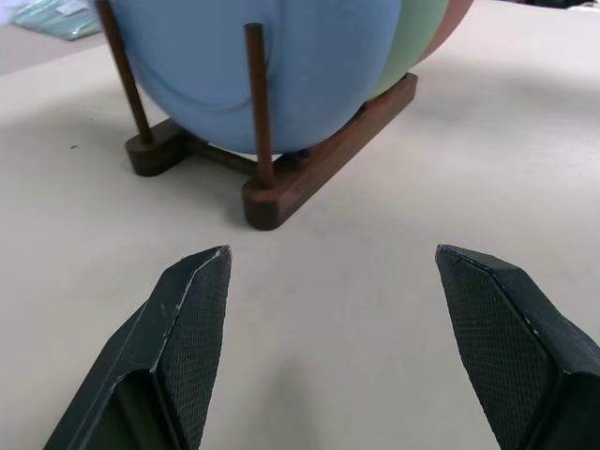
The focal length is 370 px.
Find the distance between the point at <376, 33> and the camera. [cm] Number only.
15.1
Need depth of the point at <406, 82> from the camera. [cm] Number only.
29.7
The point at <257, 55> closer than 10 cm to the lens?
no
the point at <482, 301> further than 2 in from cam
yes
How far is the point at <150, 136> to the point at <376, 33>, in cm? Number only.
15.0
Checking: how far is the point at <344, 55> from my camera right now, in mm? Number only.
154
